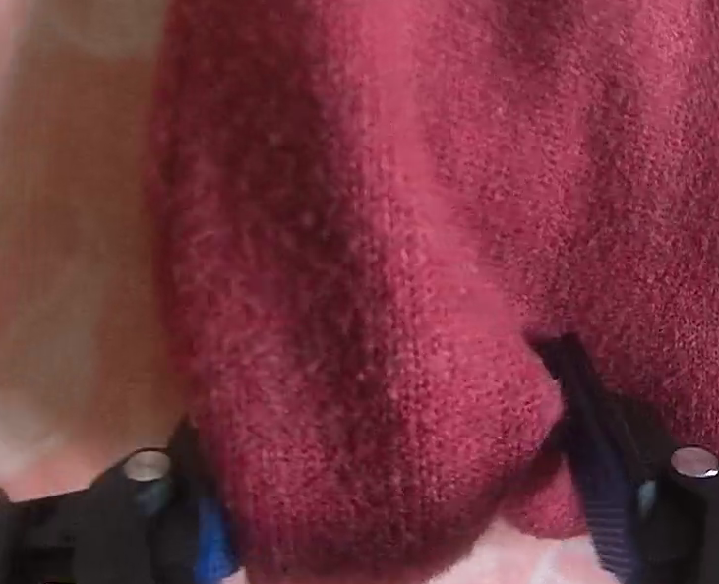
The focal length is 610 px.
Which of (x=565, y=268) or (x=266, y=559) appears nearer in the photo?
(x=266, y=559)

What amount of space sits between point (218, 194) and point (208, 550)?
5.1 centimetres

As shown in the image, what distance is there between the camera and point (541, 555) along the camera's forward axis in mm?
140

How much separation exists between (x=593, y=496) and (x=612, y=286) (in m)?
0.042

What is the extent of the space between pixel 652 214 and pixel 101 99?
5.07 inches

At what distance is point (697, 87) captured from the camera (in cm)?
10.3

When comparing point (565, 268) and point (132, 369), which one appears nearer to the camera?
point (565, 268)

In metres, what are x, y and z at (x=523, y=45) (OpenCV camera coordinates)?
(0.031, -0.046, 0.103)

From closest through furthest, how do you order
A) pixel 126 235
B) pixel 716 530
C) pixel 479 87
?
pixel 716 530 → pixel 479 87 → pixel 126 235

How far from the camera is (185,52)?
0.088 meters

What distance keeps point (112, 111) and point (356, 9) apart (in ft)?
0.262

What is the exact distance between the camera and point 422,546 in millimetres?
89

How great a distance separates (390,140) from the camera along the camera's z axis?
0.280ft

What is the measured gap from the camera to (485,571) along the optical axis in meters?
0.140

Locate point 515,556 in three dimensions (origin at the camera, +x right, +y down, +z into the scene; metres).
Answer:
(0.038, 0.069, 0.140)

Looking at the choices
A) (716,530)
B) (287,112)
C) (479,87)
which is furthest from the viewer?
(479,87)

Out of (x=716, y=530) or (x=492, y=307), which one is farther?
(x=492, y=307)

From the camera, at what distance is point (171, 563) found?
7.1 centimetres

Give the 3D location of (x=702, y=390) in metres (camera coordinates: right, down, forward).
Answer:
(0.069, 0.023, 0.109)

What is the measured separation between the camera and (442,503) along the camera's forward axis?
87 mm

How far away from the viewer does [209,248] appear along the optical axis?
87mm

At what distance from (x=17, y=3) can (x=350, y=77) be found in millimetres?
117

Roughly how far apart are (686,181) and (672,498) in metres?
0.064
